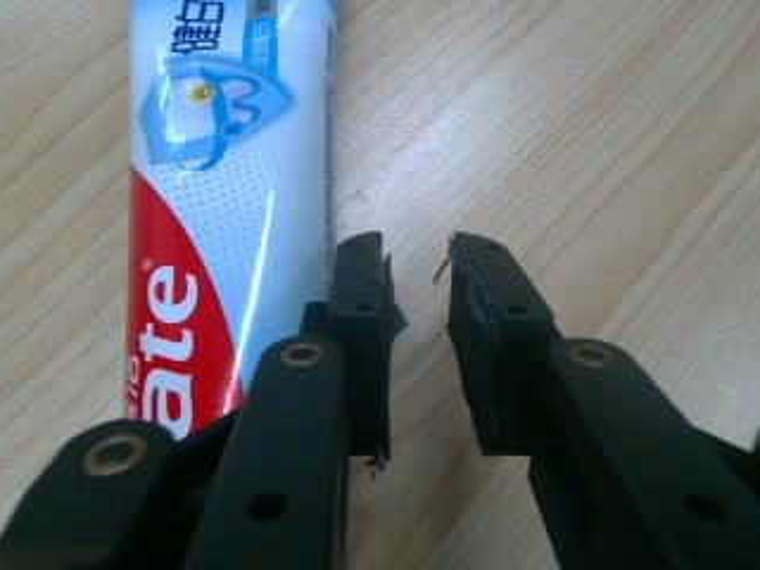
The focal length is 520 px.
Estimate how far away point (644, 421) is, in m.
0.06
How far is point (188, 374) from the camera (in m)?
0.09
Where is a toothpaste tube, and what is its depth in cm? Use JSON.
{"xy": [229, 58], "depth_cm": 10.8}
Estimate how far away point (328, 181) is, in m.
0.12
